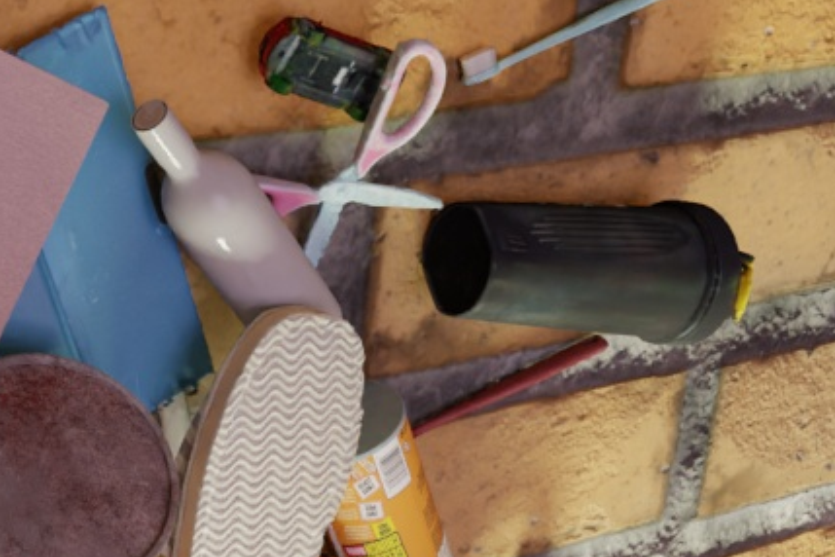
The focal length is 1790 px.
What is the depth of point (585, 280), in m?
1.079
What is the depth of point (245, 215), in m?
0.949
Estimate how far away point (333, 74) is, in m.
0.973
